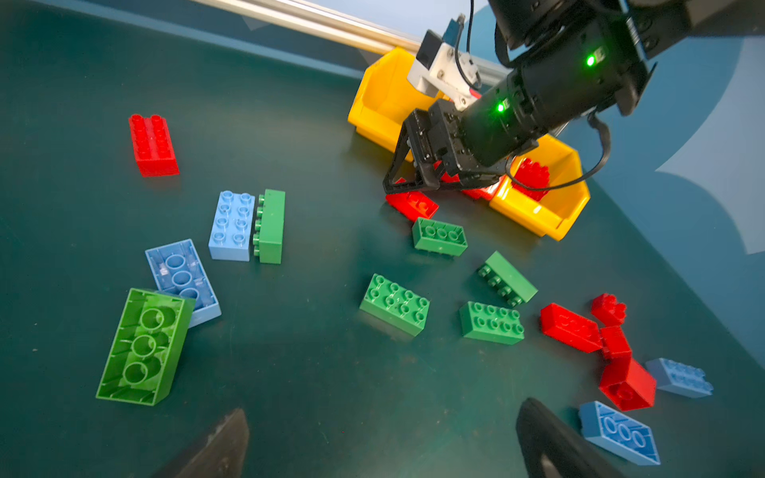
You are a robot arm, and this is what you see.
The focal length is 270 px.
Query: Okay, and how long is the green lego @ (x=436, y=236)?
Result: That's around 7.2 centimeters.
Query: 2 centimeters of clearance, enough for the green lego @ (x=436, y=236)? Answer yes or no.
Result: no
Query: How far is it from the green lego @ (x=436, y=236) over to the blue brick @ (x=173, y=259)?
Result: Looks like 26.2 centimeters.
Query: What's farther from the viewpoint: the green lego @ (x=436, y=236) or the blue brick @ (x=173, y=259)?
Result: The green lego is deeper.
